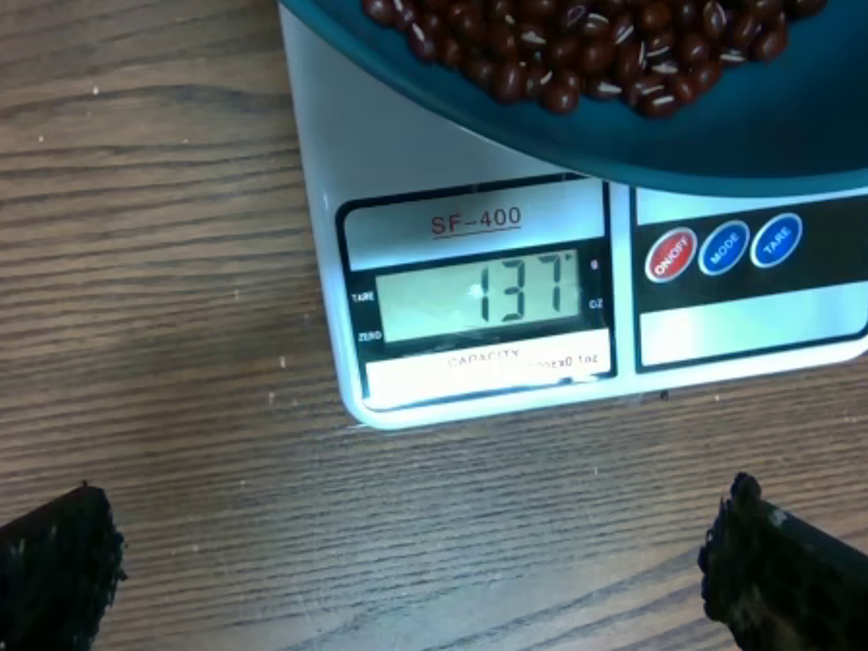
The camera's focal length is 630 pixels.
To pick up the display seen at (477, 295), how wide is it across? Give it in metres. -> About 0.018 meters.
Give me a length estimate for the display seen at (477, 295). Give it in metres. -> About 0.052 meters.
How far does the scale seen at (537, 285) lie from the point of view of this shot? Give it in metres. -> About 0.163 meters.
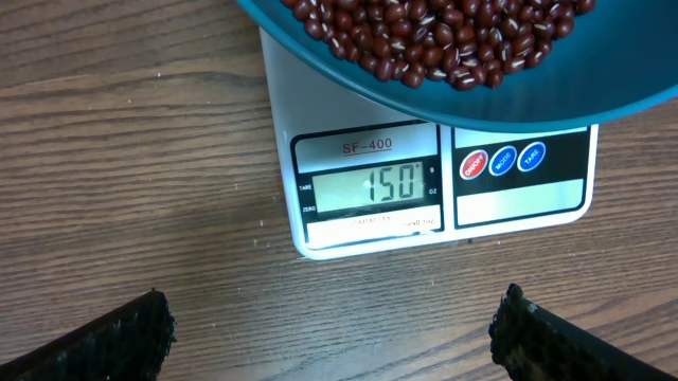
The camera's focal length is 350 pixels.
How far does the bowl seen at (606, 75) lie from the point of view of this shot? Give it in metres. -> About 0.099 meters.
